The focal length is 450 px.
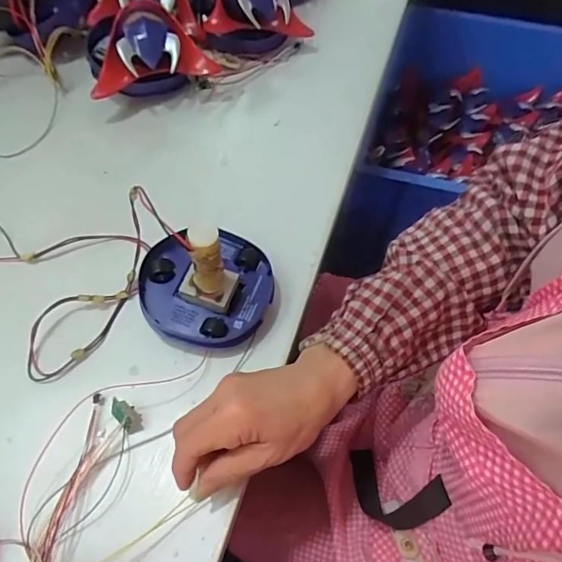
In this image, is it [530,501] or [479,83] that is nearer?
[530,501]

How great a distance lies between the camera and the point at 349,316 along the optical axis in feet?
1.09

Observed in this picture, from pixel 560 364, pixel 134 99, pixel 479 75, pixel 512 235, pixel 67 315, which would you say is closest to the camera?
pixel 560 364

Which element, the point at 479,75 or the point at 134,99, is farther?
the point at 479,75

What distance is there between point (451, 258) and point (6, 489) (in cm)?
37.1

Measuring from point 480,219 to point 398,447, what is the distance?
0.724 ft

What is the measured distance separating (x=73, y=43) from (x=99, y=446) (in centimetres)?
47.0

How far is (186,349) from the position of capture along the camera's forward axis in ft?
1.23

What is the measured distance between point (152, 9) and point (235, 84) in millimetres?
106

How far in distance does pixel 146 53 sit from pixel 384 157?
434mm

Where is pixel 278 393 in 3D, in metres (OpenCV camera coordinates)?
(-0.002, 0.075, 0.287)

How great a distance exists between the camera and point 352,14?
64.8cm

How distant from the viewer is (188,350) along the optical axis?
1.226 feet

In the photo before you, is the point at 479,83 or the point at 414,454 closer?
the point at 414,454

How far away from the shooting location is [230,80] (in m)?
0.54

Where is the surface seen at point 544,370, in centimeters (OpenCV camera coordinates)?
(12.9, 4.6, 22.3)

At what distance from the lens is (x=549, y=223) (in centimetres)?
32.0

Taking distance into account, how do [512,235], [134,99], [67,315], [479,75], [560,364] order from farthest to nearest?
[479,75] → [134,99] → [67,315] → [512,235] → [560,364]

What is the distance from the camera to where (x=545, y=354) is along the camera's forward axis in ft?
0.74

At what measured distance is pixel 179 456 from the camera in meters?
0.28

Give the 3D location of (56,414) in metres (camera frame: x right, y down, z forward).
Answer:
(-0.177, 0.107, 0.341)

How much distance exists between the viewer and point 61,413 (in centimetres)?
34.2

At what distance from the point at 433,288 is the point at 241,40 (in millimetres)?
383
